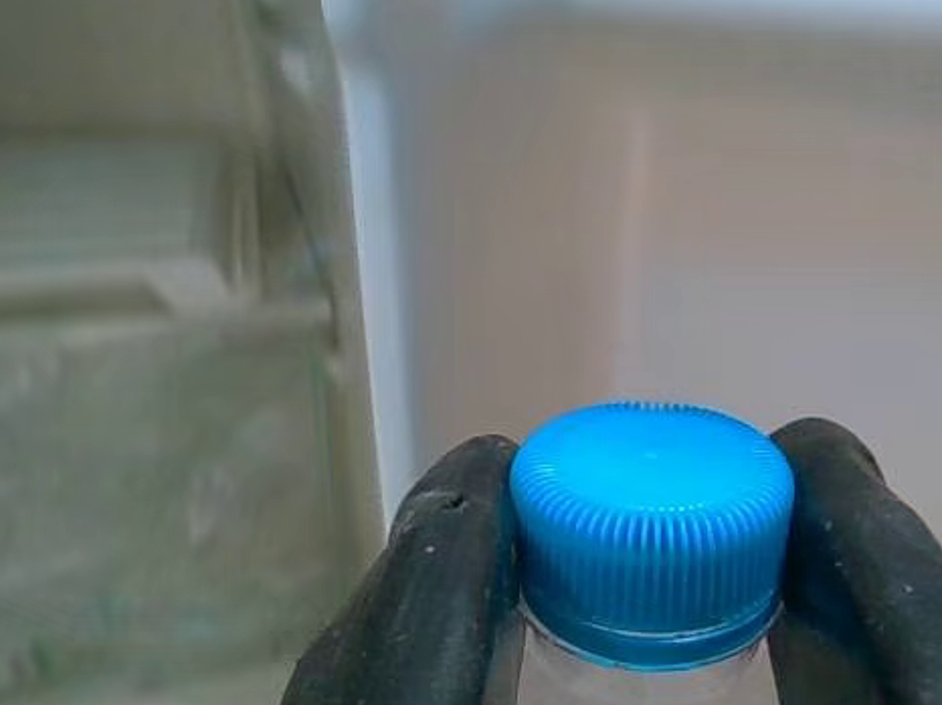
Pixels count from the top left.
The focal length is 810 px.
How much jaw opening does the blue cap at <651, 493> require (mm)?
26 mm.
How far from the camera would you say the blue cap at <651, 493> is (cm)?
7.9 cm.
